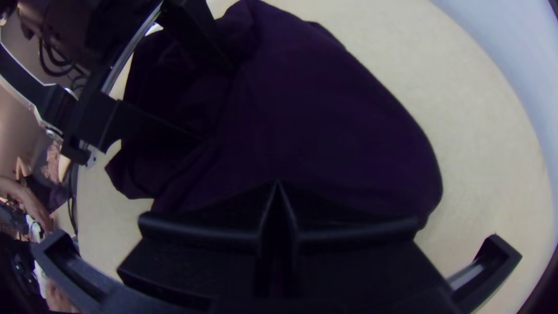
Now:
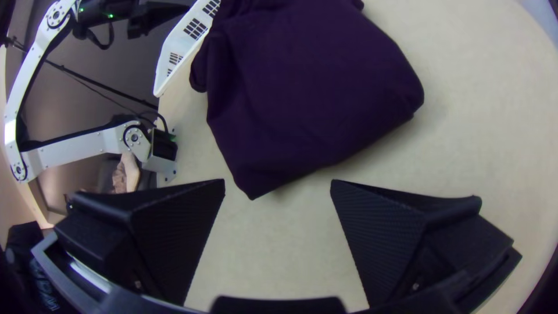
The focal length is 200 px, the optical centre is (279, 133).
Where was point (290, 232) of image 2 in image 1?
hidden
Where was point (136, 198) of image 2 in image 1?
on the gripper
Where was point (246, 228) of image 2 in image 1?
hidden
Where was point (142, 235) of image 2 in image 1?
on the gripper
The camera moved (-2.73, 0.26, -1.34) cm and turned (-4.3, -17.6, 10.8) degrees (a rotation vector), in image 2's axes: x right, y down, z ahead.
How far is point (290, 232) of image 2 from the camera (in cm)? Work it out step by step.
Match in image 1: hidden, so can't triangulate
Depth ≈ 18.6 cm
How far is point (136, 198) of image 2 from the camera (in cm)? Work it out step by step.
Match in image 1: it moves with the camera, so can't triangulate
Depth ≈ 5.3 cm
